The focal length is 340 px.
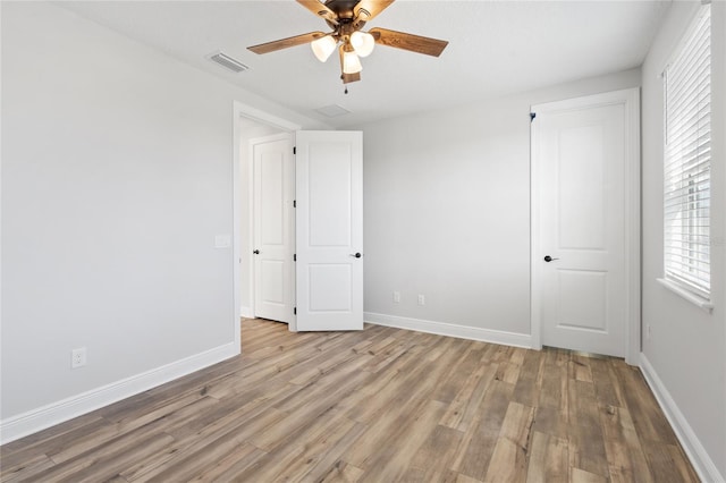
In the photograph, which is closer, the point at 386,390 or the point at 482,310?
the point at 386,390

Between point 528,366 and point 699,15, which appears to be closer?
point 699,15

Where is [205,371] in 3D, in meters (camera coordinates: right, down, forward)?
(-1.36, 1.12, 2.95)

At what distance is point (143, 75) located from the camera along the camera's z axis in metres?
2.58

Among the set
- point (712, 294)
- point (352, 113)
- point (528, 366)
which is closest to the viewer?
point (712, 294)

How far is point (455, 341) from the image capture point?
369cm

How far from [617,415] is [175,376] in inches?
127

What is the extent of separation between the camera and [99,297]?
2348mm

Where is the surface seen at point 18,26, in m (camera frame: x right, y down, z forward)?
(-2.00, -1.25, 1.99)

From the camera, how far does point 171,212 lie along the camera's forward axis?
109 inches

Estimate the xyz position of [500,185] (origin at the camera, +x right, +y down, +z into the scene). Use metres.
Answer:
(1.45, -0.59, 3.60)

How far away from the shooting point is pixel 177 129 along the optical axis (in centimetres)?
281

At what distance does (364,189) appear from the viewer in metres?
4.55

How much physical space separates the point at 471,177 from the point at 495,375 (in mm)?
2047

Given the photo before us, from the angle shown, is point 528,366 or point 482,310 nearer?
point 528,366

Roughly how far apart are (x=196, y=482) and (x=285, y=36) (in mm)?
2770

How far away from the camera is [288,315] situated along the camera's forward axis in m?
4.29

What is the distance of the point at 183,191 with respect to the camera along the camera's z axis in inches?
113

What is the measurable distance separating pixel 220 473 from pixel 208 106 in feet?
9.18

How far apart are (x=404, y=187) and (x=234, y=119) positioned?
2.05 m

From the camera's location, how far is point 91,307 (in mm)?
2309

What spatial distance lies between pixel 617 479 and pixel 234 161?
11.5 ft

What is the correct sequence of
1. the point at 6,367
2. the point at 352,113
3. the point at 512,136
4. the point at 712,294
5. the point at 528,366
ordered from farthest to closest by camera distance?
1. the point at 352,113
2. the point at 512,136
3. the point at 528,366
4. the point at 6,367
5. the point at 712,294
